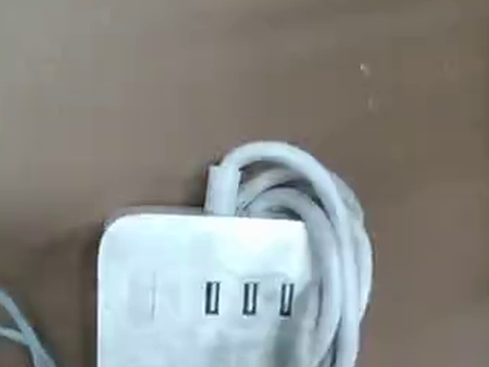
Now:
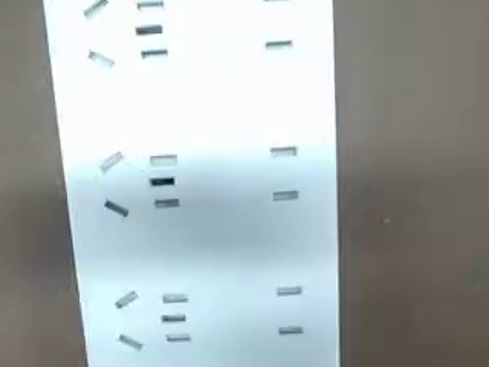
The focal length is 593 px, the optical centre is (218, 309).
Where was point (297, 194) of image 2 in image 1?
out of view
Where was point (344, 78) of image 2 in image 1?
out of view
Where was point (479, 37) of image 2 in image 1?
out of view
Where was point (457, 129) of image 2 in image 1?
out of view
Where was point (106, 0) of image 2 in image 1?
out of view
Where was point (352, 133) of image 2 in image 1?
out of view
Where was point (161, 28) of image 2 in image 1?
out of view
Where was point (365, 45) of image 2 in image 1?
out of view
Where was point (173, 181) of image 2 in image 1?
out of view
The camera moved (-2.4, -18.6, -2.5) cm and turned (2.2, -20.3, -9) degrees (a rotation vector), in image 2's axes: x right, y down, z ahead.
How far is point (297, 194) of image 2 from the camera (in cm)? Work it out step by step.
Same point in image 1: out of view, so can't triangulate
Depth: about 17.6 cm
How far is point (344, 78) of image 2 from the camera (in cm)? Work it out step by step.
Same point in image 1: out of view, so can't triangulate
Depth: about 18.8 cm
